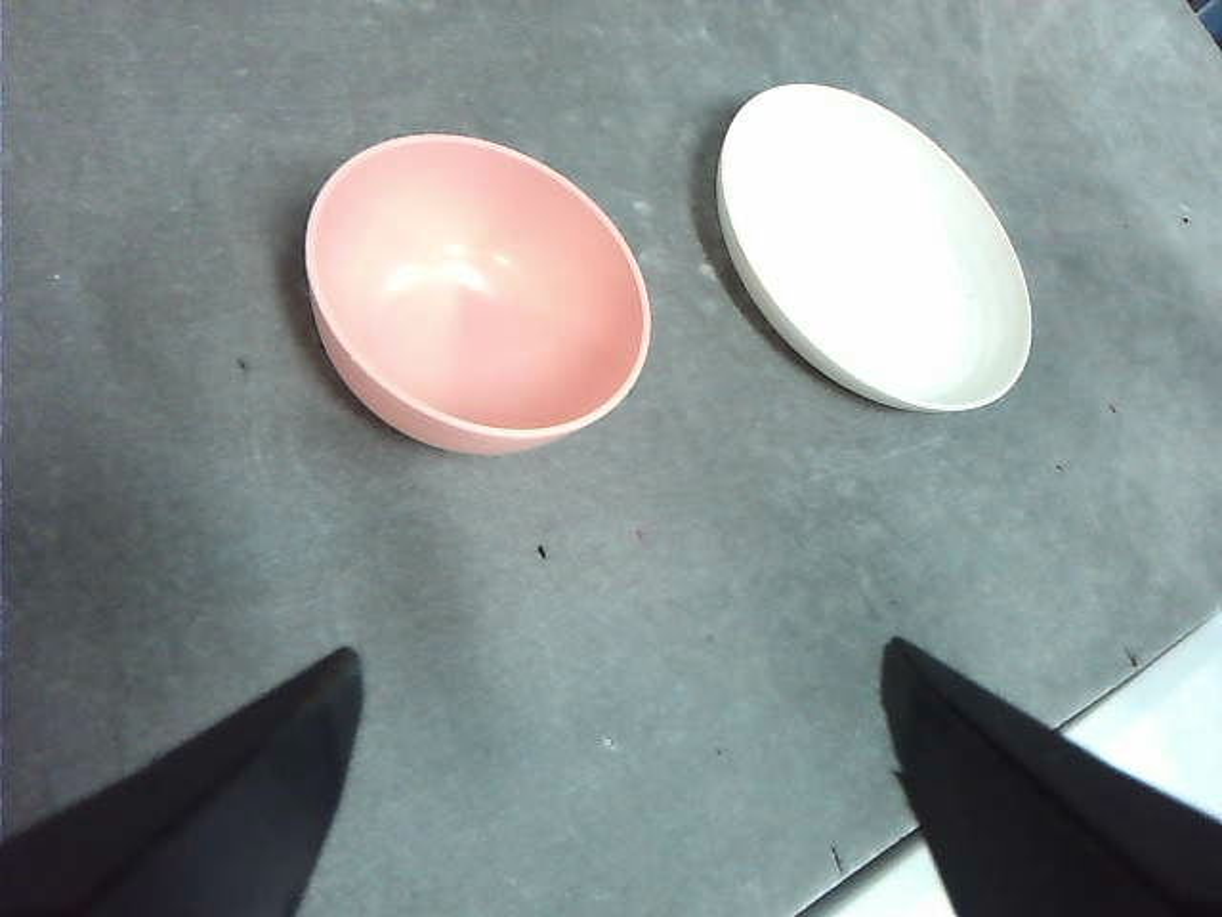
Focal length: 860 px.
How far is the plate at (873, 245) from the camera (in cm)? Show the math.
Actual size ≈ 19.9 cm
Opposite edges: (735, 117), (1009, 391)
Size in the image = √((1009 - 735)² + (391 - 117)²) = 387 px
Depth = focal length × actual size / size in the image = 860 × 19.9 / 387 = 44.2 cm
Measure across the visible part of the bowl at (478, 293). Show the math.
Actual size ≈ 11.9 cm
Opposite edges: (424, 137), (528, 448)
Size in the image = √((528 - 424)² + (448 - 137)²) = 328 px
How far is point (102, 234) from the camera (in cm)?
30.0
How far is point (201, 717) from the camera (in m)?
0.254
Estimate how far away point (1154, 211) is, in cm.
66.6
